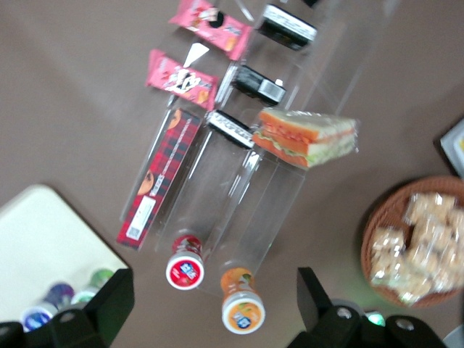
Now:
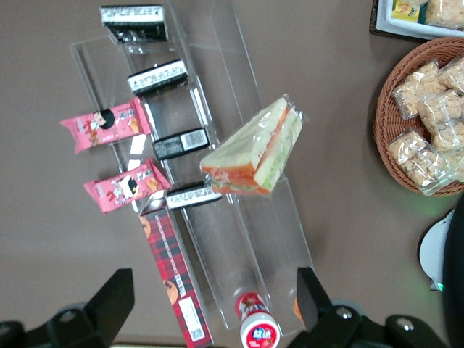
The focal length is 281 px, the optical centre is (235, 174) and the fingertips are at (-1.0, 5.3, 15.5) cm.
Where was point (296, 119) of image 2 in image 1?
[351, 143]
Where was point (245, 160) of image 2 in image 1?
[314, 128]
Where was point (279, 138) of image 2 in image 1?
[337, 141]
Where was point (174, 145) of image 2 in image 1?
[254, 81]
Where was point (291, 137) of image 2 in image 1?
[341, 149]
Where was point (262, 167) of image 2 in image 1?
[317, 145]
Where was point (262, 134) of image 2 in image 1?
[334, 126]
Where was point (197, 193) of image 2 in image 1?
[238, 129]
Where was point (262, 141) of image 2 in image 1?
[332, 129]
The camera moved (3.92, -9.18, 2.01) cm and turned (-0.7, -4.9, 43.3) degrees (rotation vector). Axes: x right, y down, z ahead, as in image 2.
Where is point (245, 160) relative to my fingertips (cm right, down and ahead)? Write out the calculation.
Match in image 1: (314, 128)
Lens distortion: small
Corrected for the turn = (314, 128) rotated by (0.7, 4.9, -43.3) degrees = (282, 72)
Disparity in y = 72 - 160 = -88 px
Pixels from centre = 72 - 174 = -102 px
Depth = (focal length * move down - pixels from centre * move ahead) / disparity = (281 * (-9.18) - (-102) * 2.01) / (-88) = (-2579.58 - (-205.02)) / (-88) = -2374.56 / (-88) = 27.0 cm
Right of the camera = (x - centre x) * depth / focal length = (245 - 235) * 27.0 / 281 = 1.0 cm
Down from the camera = (y - centre y) * depth / focal length = (160 - 174) * 27.0 / 281 = -1.3 cm
From the fingertips = (right, down, depth) - fingertips = (1.0, -1.3, 27.0) - (-1.0, 5.3, 15.5) = (2.0, -6.6, 11.5) cm
If I closed now, would that point be between the fingertips? no
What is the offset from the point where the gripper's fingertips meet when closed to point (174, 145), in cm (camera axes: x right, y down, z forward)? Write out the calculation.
Match in image 1: (254, 81)
Lens distortion: small
Corrected for the turn = (254, 81) rotated by (0.7, 4.9, -43.3) degrees = (205, 81)
Disparity in y = 81 - 145 = -64 px
Pixels from centre = 81 - 174 = -93 px
Depth = (focal length * move down - pixels from centre * move ahead) / disparity = (281 * (-9.18) - (-93) * 2.01) / (-64) = (-2579.58 - (-186.93)) / (-64) = -2392.65 / (-64) = 37.4 cm
Right of the camera = (x - centre x) * depth / focal length = (174 - 235) * 37.4 / 281 = -8.1 cm
Down from the camera = (y - centre y) * depth / focal length = (145 - 174) * 37.4 / 281 = -3.9 cm
From the fingertips = (right, down, depth) - fingertips = (-8.1, -3.9, 37.4) - (-1.0, 5.3, 15.5) = (-7.1, -9.2, 21.9) cm
If I closed now, would that point be between the fingertips? no
